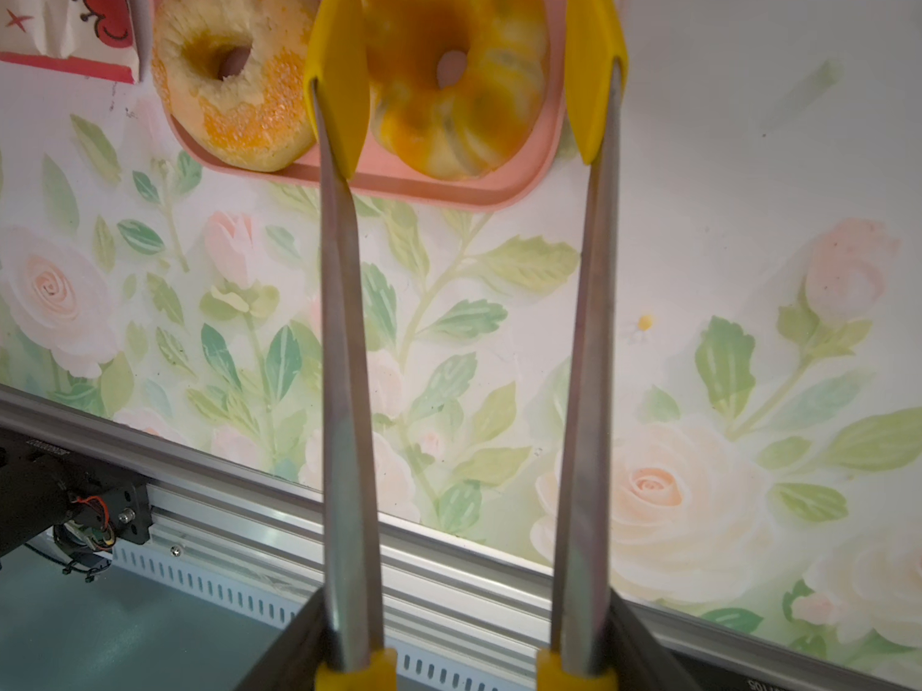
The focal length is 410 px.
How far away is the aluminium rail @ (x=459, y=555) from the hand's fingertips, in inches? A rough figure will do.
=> 9 inches.
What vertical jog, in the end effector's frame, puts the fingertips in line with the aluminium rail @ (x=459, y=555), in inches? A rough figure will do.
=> Down by 6 inches.
